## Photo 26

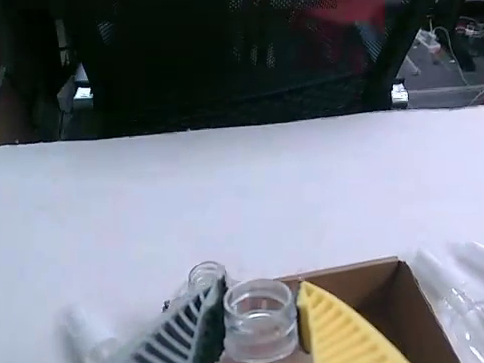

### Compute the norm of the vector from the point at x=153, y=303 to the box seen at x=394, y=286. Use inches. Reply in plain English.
6.4 inches or so.

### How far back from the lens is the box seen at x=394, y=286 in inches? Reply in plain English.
11.7 inches, roughly.

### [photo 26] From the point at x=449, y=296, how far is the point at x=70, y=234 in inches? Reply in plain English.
~10.9 inches

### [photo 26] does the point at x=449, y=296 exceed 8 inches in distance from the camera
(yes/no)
yes

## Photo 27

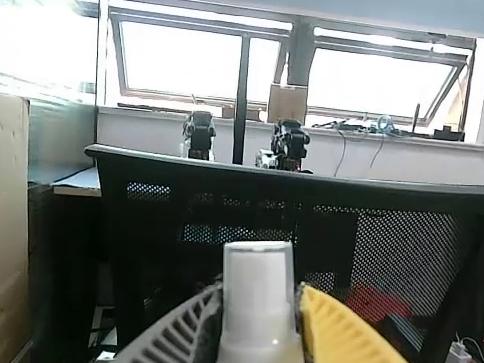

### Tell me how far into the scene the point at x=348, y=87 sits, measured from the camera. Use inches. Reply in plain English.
87.9 inches, roughly.

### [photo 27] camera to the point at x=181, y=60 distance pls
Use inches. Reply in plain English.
I'd estimate 85.1 inches.

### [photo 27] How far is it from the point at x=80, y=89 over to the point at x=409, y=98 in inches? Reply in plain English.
I get 60.1 inches.

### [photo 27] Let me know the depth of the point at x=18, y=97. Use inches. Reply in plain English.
45.0 inches from the camera.

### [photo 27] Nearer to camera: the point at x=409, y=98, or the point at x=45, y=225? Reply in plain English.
I'd say the point at x=45, y=225.

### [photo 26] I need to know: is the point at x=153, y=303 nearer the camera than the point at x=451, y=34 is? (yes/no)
yes

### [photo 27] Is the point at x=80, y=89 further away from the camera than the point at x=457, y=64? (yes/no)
no

